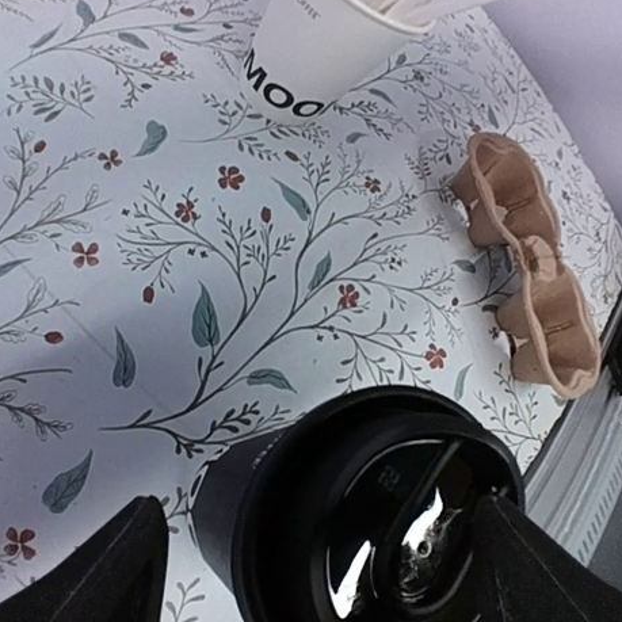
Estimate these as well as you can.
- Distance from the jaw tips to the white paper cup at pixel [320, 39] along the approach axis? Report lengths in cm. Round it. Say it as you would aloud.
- Eighteen centimetres
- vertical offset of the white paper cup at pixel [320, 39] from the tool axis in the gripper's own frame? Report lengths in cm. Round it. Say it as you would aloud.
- Up by eleven centimetres
